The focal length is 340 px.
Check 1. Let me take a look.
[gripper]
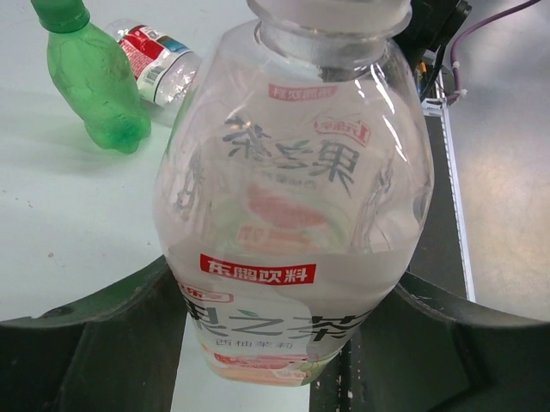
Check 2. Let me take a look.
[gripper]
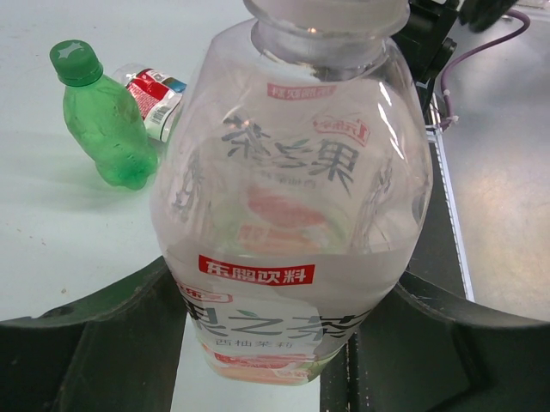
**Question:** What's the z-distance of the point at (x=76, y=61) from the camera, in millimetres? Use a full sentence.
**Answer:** The distance between the lens and the point at (x=76, y=61) is 241mm.

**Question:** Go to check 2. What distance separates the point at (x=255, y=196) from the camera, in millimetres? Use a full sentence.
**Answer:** The camera sees the point at (x=255, y=196) at a depth of 85mm.

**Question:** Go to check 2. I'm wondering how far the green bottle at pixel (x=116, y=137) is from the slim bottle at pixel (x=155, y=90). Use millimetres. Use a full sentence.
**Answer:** Between the slim bottle at pixel (x=155, y=90) and the green bottle at pixel (x=116, y=137), the distance is 114mm.

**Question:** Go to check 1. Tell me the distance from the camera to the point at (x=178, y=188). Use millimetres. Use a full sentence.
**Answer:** Seen from the camera, the point at (x=178, y=188) lies at a depth of 84mm.

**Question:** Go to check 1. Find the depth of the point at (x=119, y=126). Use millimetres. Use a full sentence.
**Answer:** The point at (x=119, y=126) has a depth from the camera of 313mm.

